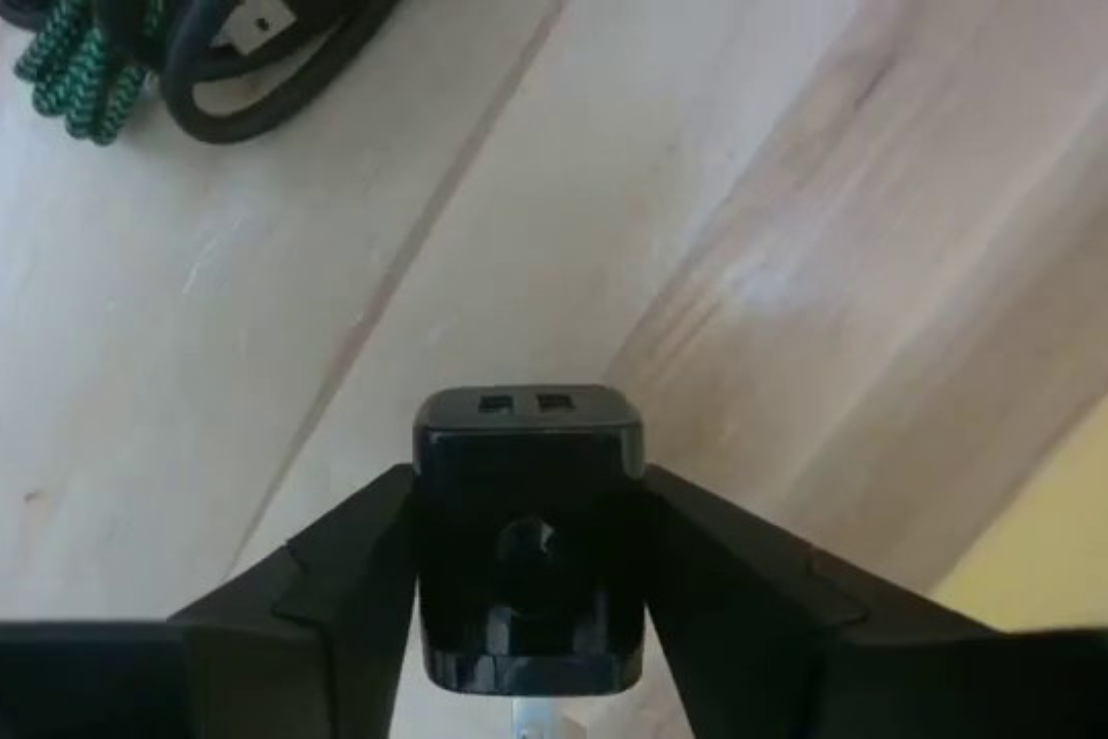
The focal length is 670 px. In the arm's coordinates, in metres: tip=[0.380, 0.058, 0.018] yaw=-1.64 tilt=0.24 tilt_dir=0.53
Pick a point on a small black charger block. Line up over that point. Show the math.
Small black charger block: at (528, 538)
Spot straight below the gripper: (529, 487)
Error right in the image ≈ 0.000 m
Error up in the image ≈ -0.001 m
Image right, in the arm's axes = (cos(yaw), sin(yaw)) = (cos(-1.64), sin(-1.64)) = (-0.069, -0.998)
Image up, in the arm's axes = (-sin(yaw), cos(yaw)) = (0.998, -0.069)
Move = error right × image right + error up × image up = 0.000 × (-0.069, -0.998) + (-0.001) × (0.998, -0.069) = (-0.001, 0.000) m
Target = tip + move = (0.380, 0.058) + (-0.001, 0.000) = (0.379, 0.058) m
Distance to move = √((-0.001)² + 0.000²) = 0.001 m
Lined up before moving (within 0.02 m)? 0.001 < 0.02, so yes
